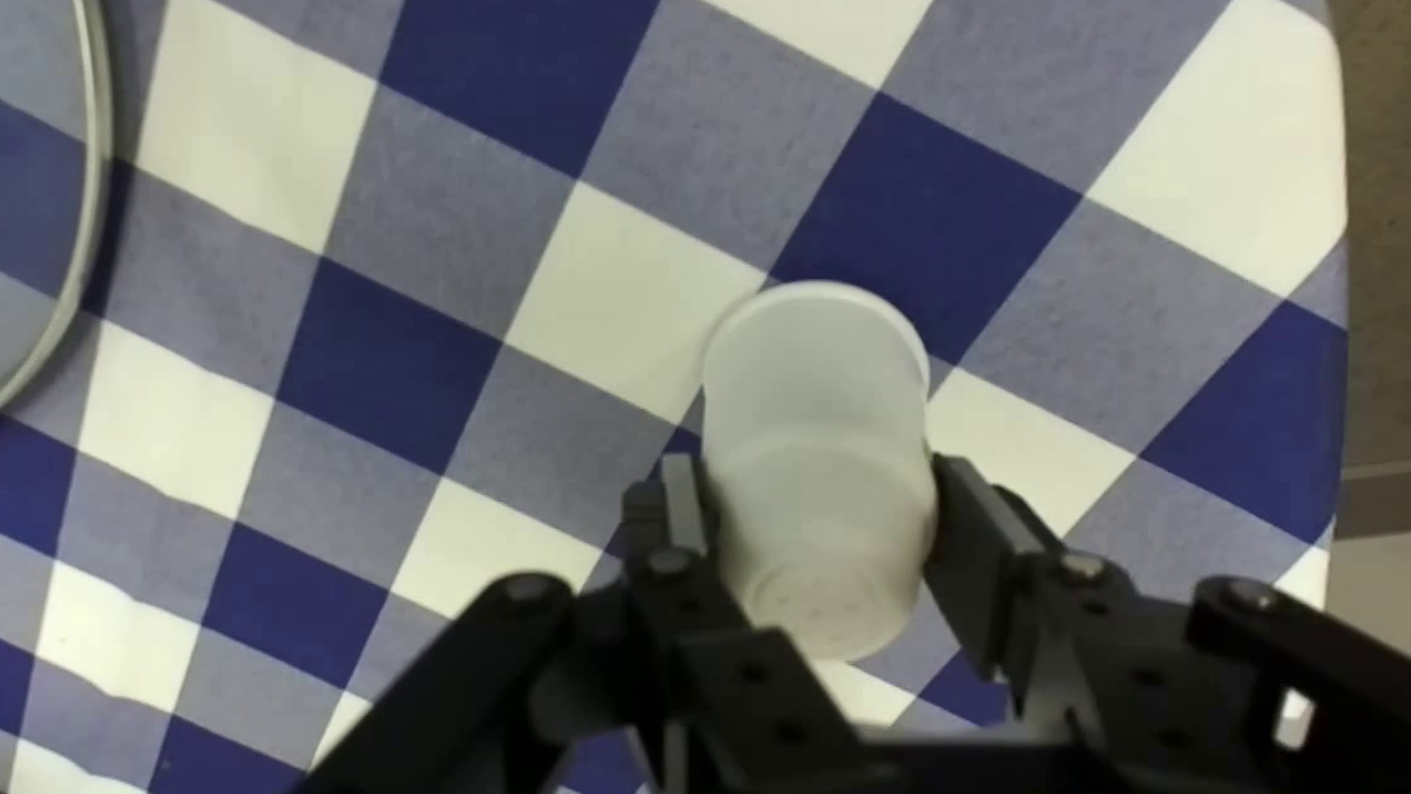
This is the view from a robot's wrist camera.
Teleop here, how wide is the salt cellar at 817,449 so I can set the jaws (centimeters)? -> roughly 3.7 centimeters
